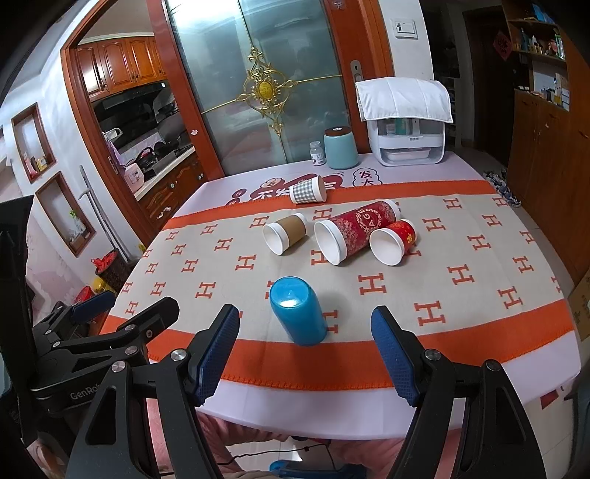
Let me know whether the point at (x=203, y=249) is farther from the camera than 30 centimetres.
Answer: Yes
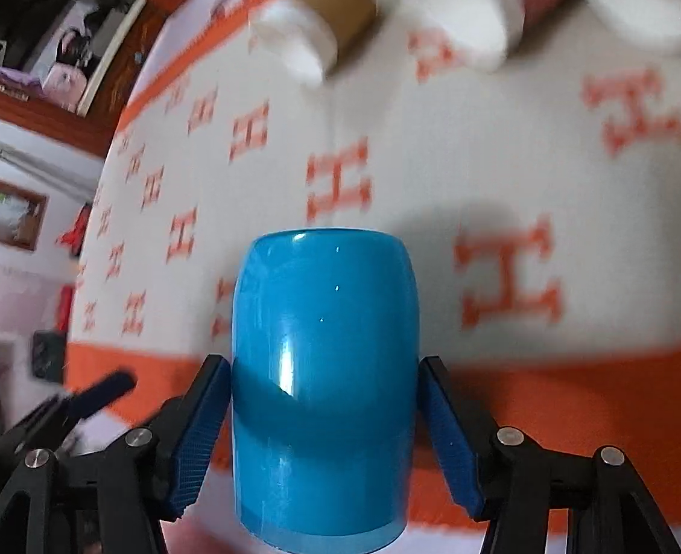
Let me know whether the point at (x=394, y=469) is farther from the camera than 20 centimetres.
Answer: No
